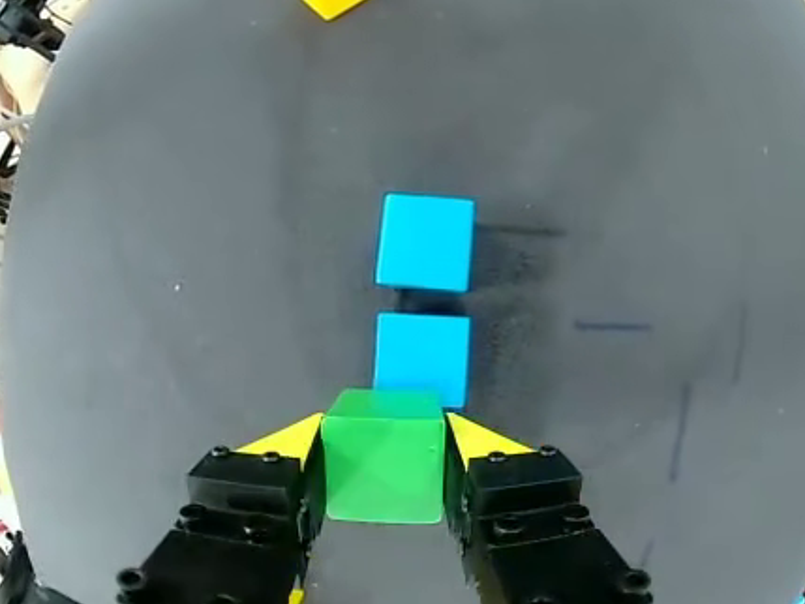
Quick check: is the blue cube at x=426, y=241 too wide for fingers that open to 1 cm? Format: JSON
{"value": true}

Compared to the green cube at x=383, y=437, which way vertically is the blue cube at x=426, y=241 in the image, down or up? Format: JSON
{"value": "up"}

